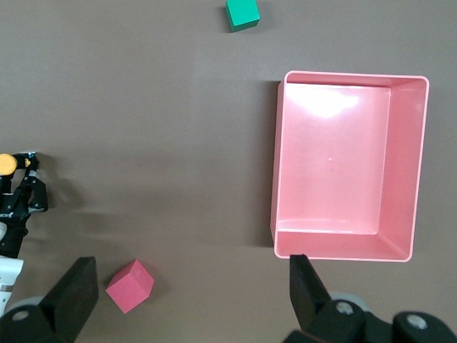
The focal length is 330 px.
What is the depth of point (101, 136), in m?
0.645
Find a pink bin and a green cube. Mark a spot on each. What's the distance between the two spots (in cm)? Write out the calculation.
Pink bin: at (349, 135), depth ≈ 64.4 cm
Green cube: at (242, 8), depth ≈ 57.3 cm
Difference in the image plane ≈ 31.0 cm
Depth difference = 64.4 - 57.3 = 7.1 cm
Distance = √(difference in the image plane² + depth difference²) = √(31.0² + 7.1²) = 31.8 cm
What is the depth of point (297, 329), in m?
0.683
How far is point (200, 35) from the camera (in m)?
0.625
